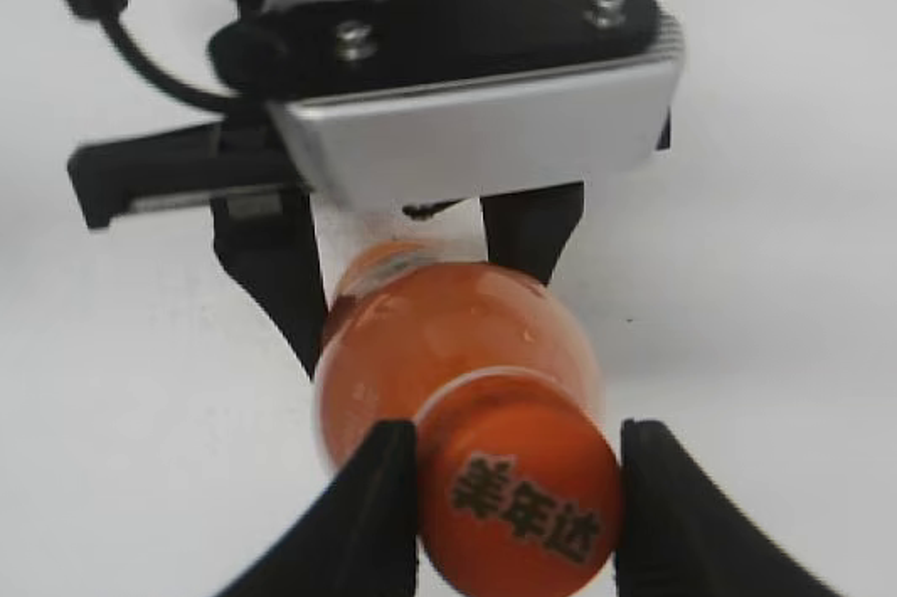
The orange cap at (522, 510) lies roughly 1.3 cm from the fingertips.
